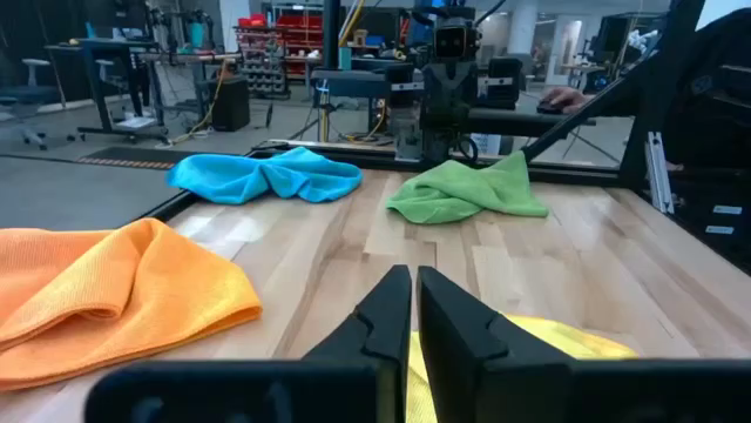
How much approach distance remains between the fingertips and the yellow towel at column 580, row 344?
12.1 cm more.
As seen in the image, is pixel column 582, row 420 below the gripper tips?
Yes.
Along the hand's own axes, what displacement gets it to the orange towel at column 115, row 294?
The move is 21.2 cm to the left, 9.9 cm down and 15.3 cm forward.
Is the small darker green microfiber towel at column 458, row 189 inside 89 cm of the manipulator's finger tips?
Yes
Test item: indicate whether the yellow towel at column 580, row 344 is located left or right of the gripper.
Going by the photo, right.
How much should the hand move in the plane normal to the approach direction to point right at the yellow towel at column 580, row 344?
To center the yellow towel at column 580, row 344 on the tool axis, the gripper moves 13.0 cm to the right and 11.9 cm down.
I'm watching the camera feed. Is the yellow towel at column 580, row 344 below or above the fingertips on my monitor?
The yellow towel at column 580, row 344 appears below the fingertips in the image.
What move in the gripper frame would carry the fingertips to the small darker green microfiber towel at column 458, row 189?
In the end effector's own frame, reaching the small darker green microfiber towel at column 458, row 189 takes a move of 8.7 cm to the right, 7.6 cm down and 35.9 cm forward.
